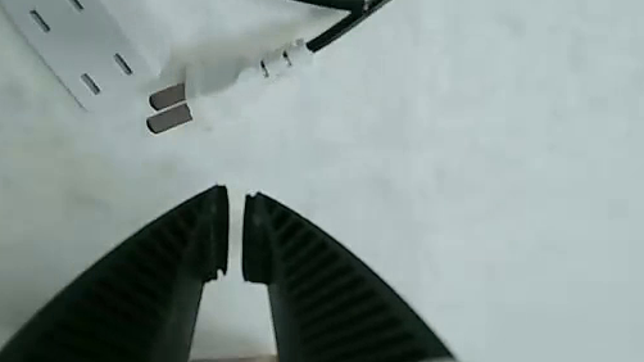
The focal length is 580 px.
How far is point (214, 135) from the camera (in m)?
0.202
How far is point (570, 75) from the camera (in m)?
0.183
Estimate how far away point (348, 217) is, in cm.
21.9
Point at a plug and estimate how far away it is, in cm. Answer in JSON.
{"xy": [214, 89], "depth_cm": 19.2}
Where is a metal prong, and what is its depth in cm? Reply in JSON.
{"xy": [175, 117], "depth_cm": 19.7}
